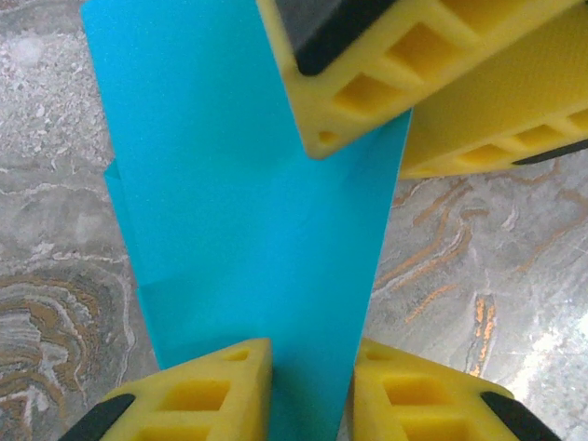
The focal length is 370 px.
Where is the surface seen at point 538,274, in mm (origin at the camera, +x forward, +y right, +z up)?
(103, 70, -16)

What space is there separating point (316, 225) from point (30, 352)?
8.8 centimetres

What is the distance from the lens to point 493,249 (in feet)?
0.346

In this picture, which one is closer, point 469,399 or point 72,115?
point 469,399

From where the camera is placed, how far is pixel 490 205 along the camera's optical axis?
109mm

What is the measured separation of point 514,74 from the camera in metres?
0.069

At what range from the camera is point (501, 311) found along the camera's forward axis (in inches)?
3.96

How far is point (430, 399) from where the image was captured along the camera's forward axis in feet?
0.228

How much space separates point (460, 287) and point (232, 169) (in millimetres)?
75

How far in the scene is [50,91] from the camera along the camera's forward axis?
0.127 meters

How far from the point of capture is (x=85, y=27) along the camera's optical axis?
129mm

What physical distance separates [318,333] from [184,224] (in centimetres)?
5.0

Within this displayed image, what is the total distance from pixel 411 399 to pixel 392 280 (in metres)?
0.038

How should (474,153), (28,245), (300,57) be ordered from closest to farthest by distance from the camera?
(300,57) < (474,153) < (28,245)

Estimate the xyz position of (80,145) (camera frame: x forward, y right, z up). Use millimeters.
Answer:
(120, -70, 25)

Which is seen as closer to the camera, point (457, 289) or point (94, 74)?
point (457, 289)

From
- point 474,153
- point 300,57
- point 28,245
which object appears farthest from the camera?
point 28,245

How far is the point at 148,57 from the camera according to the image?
12.5cm

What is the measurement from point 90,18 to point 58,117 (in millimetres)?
39

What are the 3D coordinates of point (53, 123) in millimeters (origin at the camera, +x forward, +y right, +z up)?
(123, -81, 33)

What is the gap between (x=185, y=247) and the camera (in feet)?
0.351

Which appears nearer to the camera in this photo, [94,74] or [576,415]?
[576,415]

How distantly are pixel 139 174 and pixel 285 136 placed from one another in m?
0.047
